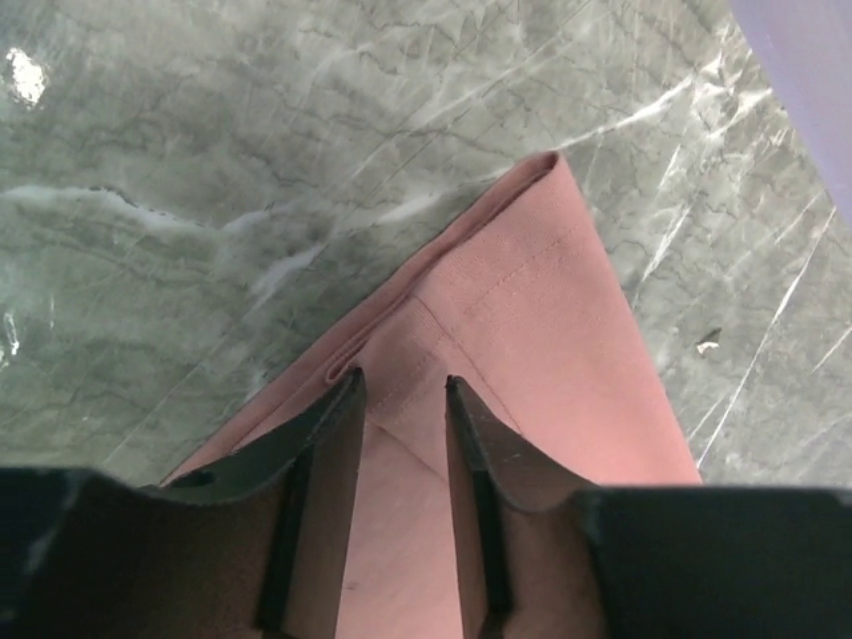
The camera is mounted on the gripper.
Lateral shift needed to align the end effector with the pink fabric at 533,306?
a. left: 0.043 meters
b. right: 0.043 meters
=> b. right: 0.043 meters
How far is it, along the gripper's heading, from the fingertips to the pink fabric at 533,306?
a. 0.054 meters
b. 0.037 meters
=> b. 0.037 meters
